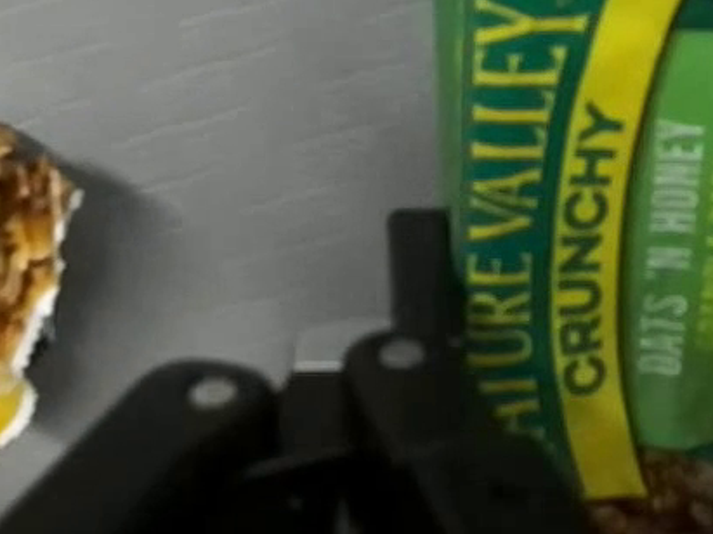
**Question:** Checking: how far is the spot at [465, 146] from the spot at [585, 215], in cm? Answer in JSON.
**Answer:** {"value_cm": 1.5}

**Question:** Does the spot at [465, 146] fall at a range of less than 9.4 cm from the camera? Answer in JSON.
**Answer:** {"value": false}

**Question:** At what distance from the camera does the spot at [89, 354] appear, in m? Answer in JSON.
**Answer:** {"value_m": 0.216}

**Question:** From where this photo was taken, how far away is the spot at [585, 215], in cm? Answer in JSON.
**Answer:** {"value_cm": 13.4}

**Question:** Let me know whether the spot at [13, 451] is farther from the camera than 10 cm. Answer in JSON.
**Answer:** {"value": true}

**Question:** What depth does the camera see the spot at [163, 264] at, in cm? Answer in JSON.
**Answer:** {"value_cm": 20.7}

